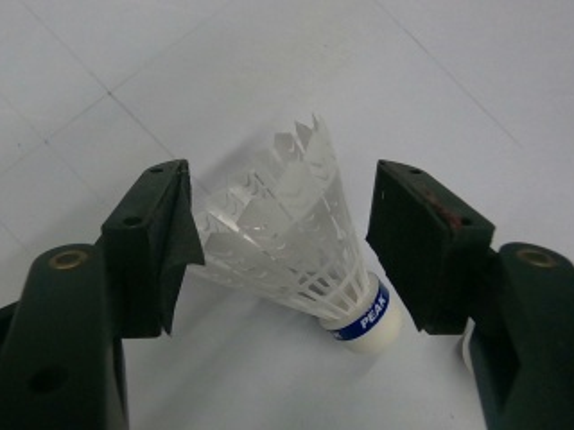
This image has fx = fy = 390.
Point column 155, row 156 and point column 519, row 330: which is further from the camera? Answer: Point column 155, row 156, by depth.
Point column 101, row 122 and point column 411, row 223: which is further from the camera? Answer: Point column 101, row 122, by depth.
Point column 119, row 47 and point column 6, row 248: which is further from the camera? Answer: Point column 119, row 47, by depth.
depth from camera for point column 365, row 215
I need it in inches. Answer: I'd estimate 6.3 inches.
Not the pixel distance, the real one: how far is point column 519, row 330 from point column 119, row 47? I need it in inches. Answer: 6.2 inches or so.
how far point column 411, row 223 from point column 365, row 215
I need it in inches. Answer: roughly 2.6 inches
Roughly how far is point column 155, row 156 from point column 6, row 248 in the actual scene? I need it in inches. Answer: The distance is about 2.4 inches.
